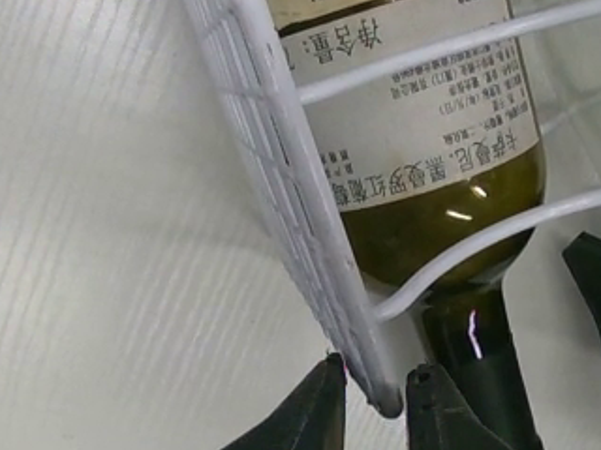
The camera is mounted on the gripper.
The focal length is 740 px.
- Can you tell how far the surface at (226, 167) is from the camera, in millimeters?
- 255 millimeters.
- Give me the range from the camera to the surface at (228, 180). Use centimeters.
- 25.6 centimeters.
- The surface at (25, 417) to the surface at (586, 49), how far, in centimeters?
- 23.6 centimeters.
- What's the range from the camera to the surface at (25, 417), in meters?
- 0.258 meters.
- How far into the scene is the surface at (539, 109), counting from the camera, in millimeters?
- 269 millimeters.
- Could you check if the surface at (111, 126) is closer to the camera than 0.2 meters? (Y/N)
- N.
